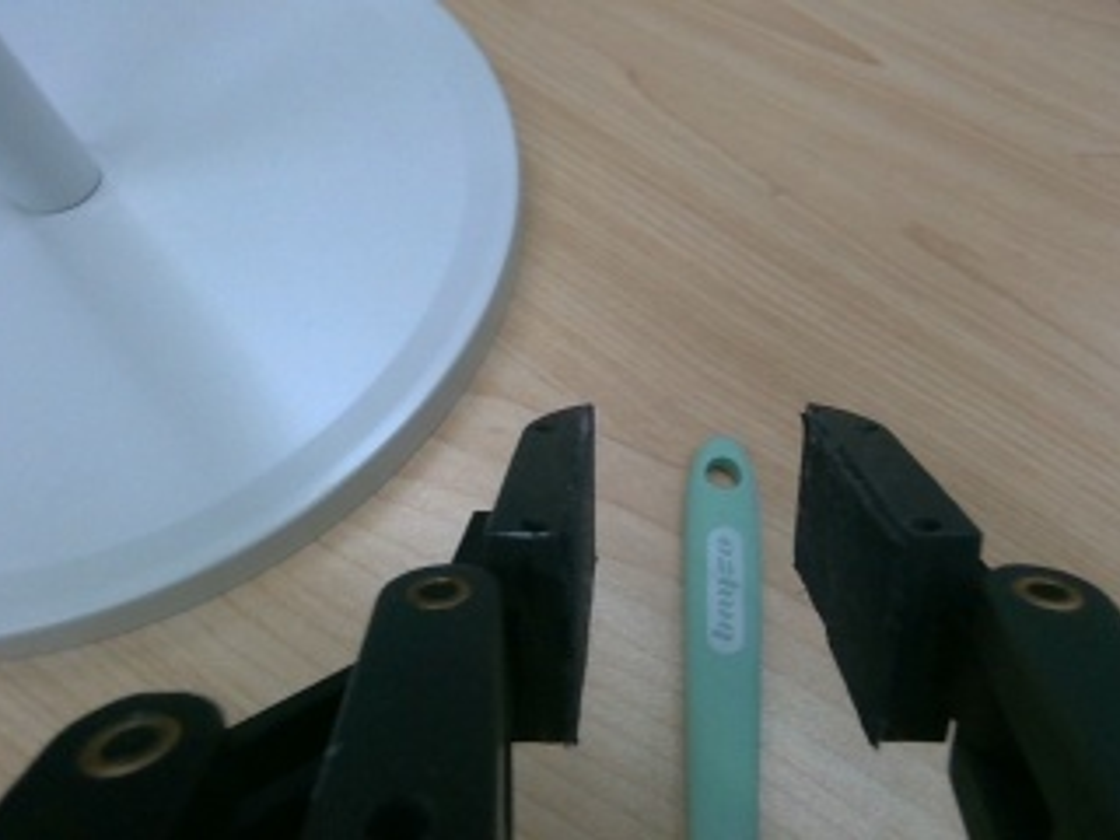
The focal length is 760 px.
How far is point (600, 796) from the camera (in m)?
0.135
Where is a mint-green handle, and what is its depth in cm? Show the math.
Pixel: (722, 526)
Edges: (687, 638), (761, 638)
Size in pixels = 761 - 687 = 74 px
True size ~ 1.4 cm
Distance from the camera = focal length * true size / size in pixels = 760 * 1.4 / 74 = 14.4 cm
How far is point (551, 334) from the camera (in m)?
0.177
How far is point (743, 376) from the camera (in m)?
0.176
